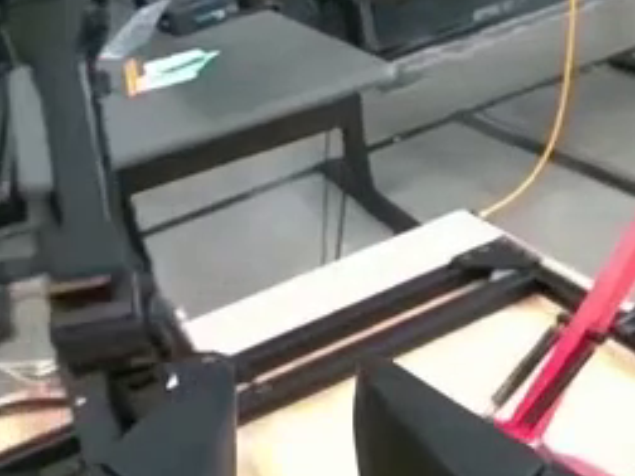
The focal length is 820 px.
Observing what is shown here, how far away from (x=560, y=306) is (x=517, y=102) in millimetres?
2997

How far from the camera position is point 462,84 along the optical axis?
12.957ft

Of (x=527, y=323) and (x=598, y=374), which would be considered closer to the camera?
(x=598, y=374)

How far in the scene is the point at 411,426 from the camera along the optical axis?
0.083 m

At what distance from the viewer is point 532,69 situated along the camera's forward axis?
12.915 feet

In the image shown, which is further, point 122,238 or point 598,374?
point 598,374

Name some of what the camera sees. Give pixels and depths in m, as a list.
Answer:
- table (250, 71): 1.096 m

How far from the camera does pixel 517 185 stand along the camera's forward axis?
2.928 m

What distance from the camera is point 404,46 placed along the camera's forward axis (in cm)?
441.9

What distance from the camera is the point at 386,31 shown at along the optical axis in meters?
4.340

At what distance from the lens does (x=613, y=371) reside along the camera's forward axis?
0.671 m

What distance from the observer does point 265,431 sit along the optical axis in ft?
2.209

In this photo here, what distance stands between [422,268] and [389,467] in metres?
0.779

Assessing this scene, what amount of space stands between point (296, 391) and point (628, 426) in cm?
25.8

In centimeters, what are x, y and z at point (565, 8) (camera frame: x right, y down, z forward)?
(132.5, -123.9, 461.1)

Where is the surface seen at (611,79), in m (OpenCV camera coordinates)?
(1.241, -0.678, 3.664)

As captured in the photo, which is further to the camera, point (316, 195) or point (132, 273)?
point (316, 195)

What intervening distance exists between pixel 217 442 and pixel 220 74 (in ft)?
3.491
